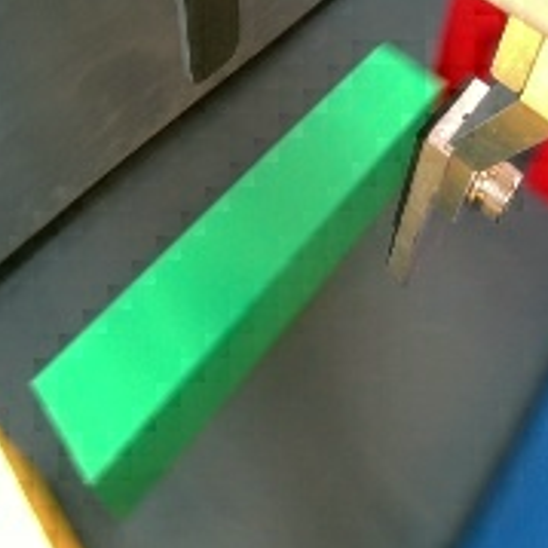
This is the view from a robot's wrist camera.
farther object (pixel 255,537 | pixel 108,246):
Pixel 108,246.
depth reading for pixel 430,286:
8.7 inches.
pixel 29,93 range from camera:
8.7 inches.
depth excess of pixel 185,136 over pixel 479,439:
2.9 inches.
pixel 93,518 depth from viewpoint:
7.1 inches.
